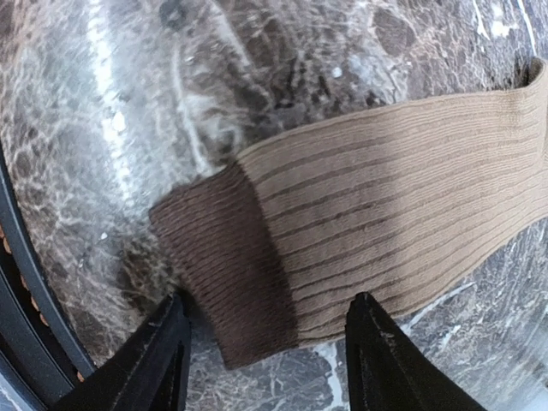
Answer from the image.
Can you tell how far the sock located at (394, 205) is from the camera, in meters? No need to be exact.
Somewhere near 0.10 m.

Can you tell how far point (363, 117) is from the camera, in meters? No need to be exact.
Somewhere near 0.08 m.

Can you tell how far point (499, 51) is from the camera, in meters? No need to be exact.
Somewhere near 0.09 m.

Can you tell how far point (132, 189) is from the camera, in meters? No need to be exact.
Somewhere near 0.08 m.

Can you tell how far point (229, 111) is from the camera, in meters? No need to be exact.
Somewhere near 0.08 m.

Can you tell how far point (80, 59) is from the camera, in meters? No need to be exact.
Somewhere near 0.06 m.

